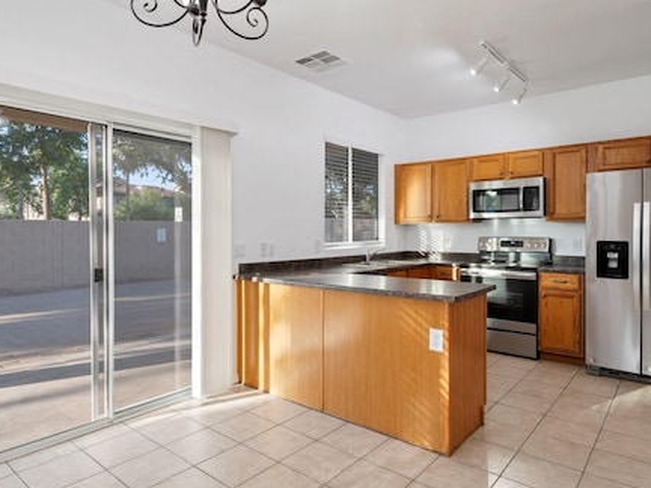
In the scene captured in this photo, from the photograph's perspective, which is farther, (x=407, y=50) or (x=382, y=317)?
(x=407, y=50)

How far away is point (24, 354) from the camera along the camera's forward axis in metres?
2.82

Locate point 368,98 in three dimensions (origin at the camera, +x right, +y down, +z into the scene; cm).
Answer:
(50, -169, 521)

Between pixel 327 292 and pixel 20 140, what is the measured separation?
2210mm

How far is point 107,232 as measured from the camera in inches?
121

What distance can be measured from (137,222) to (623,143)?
4507 mm

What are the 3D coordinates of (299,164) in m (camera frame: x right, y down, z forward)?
(-0.27, -0.79, 4.44)

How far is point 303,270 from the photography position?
14.6ft

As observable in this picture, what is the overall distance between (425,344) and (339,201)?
2.73 metres

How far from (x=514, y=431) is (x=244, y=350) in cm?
217

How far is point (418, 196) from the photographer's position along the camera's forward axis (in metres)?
5.77

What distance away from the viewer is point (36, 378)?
9.92 feet

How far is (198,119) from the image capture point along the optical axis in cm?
341

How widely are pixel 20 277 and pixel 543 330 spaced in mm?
4561

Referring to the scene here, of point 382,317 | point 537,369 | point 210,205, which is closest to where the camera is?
point 382,317

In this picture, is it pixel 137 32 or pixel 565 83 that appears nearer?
pixel 137 32

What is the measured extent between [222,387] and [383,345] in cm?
158

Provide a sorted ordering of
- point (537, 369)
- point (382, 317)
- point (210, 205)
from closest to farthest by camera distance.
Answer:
1. point (382, 317)
2. point (210, 205)
3. point (537, 369)

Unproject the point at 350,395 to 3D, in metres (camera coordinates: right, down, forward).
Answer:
(0.17, 1.07, 3.09)

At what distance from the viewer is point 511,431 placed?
2.95m

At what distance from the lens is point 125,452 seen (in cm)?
266

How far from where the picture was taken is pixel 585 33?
3.59 meters

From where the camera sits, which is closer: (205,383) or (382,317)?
(382,317)
